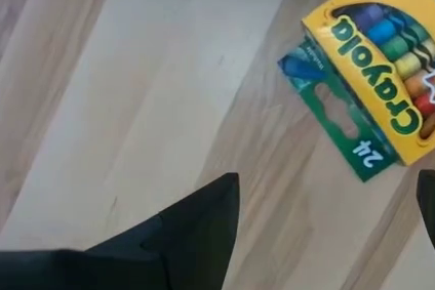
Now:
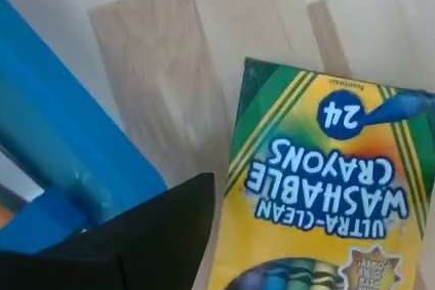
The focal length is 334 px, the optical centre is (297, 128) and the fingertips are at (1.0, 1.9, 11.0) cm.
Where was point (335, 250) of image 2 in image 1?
out of view
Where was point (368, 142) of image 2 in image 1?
out of view
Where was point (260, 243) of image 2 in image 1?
out of view
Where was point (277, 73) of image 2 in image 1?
out of view
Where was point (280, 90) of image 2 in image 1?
out of view
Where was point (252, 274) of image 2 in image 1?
[377, 7]
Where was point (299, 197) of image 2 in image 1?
out of view
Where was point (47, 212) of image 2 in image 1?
out of view
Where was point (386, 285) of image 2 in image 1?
out of view
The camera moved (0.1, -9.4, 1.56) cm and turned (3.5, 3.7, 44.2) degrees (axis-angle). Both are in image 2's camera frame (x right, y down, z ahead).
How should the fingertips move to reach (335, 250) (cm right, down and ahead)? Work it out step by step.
In image 1: out of view, so can't triangulate
Depth by eye ≈ 11.2 cm
Right of the camera = (x - centre x) * depth / focal length = (335 - 297) * 11.2 / 334 = 1.3 cm
Down from the camera = (y - centre y) * depth / focal length = (250 - 128) * 11.2 / 334 = 4.1 cm
Offset = (right, down, depth) - fingertips = (1.3, 4.1, 11.2) - (1.0, 1.9, 11.0) = (0.3, 2.2, 0.2) cm
Is that point where the fingertips would close? no
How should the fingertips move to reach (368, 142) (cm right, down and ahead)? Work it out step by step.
In image 1: out of view, so can't triangulate
Depth by eye ≈ 11.1 cm
Right of the camera = (x - centre x) * depth / focal length = (368 - 297) * 11.1 / 334 = 2.4 cm
Down from the camera = (y - centre y) * depth / focal length = (142 - 128) * 11.1 / 334 = 0.5 cm
Offset = (right, down, depth) - fingertips = (2.4, 0.5, 11.1) - (1.0, 1.9, 11.0) = (1.4, -1.4, 0.1) cm
Is that point where the fingertips would close? maybe
